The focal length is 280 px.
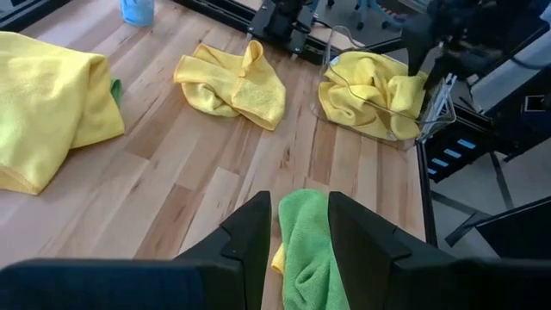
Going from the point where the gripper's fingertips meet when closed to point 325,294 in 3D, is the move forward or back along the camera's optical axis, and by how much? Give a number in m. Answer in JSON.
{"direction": "forward", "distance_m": 0.203}

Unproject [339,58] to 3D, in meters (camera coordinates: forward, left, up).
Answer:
(0.540, -0.121, 0.193)

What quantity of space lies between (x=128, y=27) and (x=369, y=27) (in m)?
2.816

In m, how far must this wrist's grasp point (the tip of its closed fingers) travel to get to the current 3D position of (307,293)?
0.244

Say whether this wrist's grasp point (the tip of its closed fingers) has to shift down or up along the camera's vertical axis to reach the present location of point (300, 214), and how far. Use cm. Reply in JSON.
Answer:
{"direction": "down", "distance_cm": 5.7}

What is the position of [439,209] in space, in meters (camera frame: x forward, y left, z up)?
(1.784, -1.044, -0.336)

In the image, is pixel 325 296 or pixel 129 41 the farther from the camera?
pixel 129 41

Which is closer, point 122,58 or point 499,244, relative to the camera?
point 122,58

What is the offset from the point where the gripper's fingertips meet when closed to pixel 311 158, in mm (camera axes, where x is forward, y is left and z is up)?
(371, -48, 17)

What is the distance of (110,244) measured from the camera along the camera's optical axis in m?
0.314

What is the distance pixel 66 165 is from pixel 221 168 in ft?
0.636

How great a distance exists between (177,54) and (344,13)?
9.136ft

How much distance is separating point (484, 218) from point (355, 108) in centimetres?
170.4

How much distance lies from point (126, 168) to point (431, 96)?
23.79 inches

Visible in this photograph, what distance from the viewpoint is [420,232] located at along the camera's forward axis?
0.468 meters

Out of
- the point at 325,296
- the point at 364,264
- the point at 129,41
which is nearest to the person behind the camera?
the point at 364,264

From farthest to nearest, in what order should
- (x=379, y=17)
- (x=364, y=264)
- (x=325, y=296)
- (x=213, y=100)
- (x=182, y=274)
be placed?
(x=379, y=17)
(x=213, y=100)
(x=325, y=296)
(x=364, y=264)
(x=182, y=274)

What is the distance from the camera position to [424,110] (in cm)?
60.9

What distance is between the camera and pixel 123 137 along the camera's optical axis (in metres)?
0.391

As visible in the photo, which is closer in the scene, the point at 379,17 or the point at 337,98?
the point at 337,98

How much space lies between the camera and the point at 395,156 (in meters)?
0.556

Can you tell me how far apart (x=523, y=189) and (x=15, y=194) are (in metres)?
2.979

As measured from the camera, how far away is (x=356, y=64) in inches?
21.53

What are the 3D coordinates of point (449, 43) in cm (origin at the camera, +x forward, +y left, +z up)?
(44.2, -27.6, 18.2)

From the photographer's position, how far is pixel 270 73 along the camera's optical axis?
0.549m

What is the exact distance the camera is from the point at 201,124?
0.447 metres

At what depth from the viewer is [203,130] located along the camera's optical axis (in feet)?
1.450
